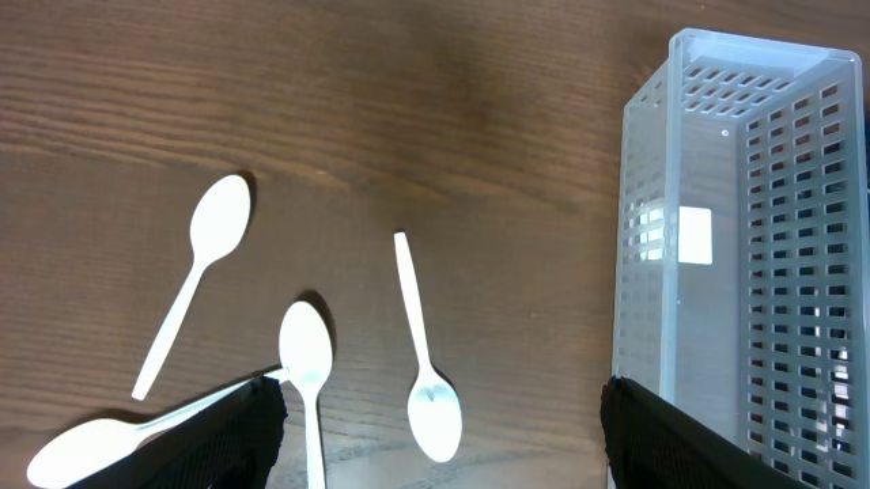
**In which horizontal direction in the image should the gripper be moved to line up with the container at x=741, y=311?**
right

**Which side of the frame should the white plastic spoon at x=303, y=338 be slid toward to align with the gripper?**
right

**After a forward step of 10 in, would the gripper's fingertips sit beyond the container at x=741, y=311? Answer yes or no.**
yes

